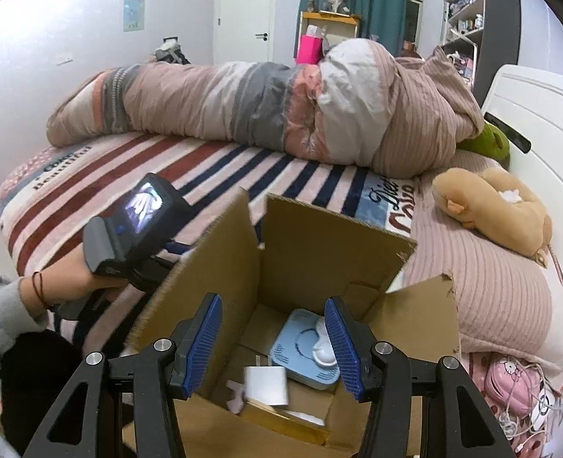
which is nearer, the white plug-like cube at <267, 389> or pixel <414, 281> the white plug-like cube at <267, 389>
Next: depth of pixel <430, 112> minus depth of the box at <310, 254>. 213 millimeters
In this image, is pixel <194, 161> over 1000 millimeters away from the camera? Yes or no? no
